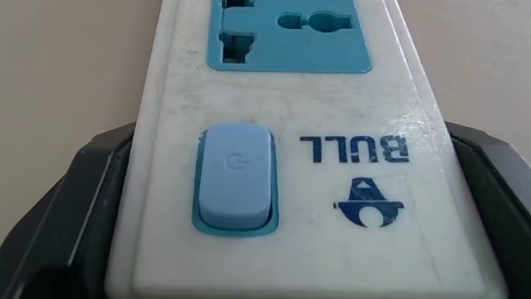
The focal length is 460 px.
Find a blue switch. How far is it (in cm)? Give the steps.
Location: (236, 176)
Edge pixels: (235, 123), (235, 235)
Apparent size = 235 - 123 = 112 px
Actual size ≈ 1.8 cm
Distance from the camera = focal length × actual size / apparent size = 460 × 1.8 / 112 = 7.4 cm
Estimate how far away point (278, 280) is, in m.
0.062
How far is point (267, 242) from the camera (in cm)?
6.6
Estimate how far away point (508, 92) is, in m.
0.130
